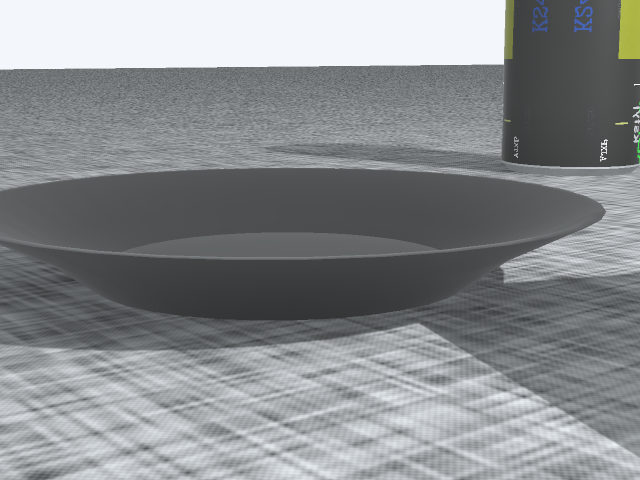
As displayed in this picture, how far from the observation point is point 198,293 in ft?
0.80

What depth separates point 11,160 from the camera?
2.091 ft

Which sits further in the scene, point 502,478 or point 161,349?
point 161,349

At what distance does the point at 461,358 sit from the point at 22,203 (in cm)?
15.7

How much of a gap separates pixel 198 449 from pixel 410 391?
47 millimetres

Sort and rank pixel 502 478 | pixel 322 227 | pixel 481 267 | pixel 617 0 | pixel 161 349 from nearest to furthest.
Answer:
pixel 502 478 < pixel 161 349 < pixel 481 267 < pixel 322 227 < pixel 617 0

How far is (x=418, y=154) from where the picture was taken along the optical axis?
0.67 m

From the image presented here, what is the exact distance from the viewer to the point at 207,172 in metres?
0.38

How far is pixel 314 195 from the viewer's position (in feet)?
1.22

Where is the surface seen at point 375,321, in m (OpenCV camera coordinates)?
(0.013, 0.019, 0.253)

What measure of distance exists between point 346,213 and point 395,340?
129 mm

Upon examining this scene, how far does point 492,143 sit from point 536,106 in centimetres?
20.3

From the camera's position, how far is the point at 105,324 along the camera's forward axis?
0.821ft

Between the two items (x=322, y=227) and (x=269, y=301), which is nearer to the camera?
(x=269, y=301)

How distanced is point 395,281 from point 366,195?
13.0cm

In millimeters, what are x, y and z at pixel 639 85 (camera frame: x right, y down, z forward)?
(164, -79, 553)

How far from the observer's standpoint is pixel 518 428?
181 mm

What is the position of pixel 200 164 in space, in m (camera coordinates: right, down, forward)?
(-0.068, -0.043, 0.613)

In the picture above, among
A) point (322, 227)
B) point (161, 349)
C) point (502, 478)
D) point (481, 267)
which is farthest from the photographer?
point (322, 227)

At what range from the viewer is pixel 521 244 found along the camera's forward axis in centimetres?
23.6

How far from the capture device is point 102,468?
0.16 meters

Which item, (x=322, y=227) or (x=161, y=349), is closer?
(x=161, y=349)

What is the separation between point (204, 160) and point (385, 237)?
309 millimetres
